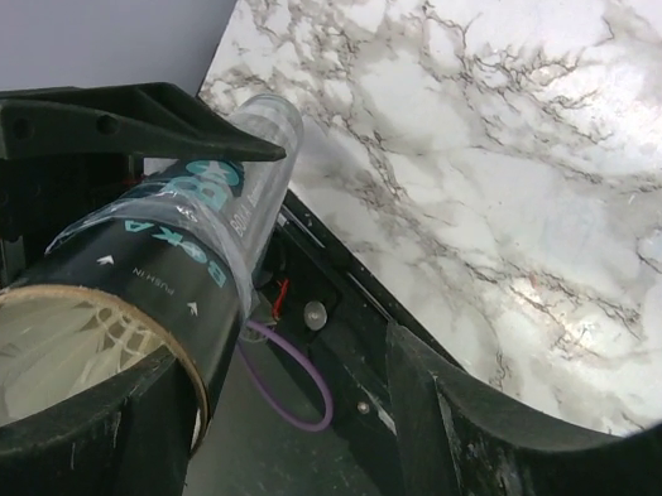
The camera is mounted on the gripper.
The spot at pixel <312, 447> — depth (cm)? Estimated at 50.1 centimeters.
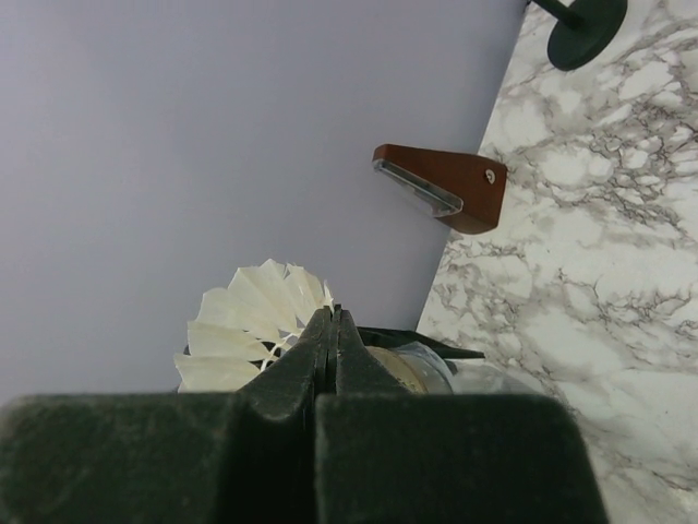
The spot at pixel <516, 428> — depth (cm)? Estimated at 3.2 centimeters.
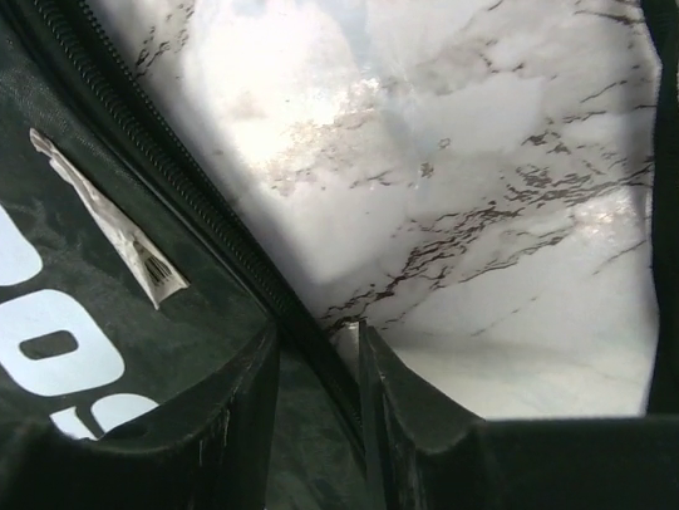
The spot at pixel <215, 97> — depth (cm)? Estimated at 13.6 centimeters.
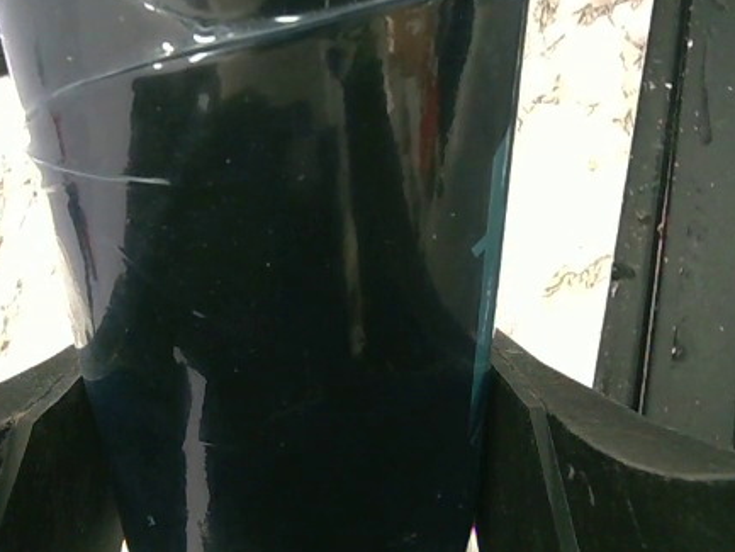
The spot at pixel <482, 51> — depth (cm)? Estimated at 7.6 centimeters.
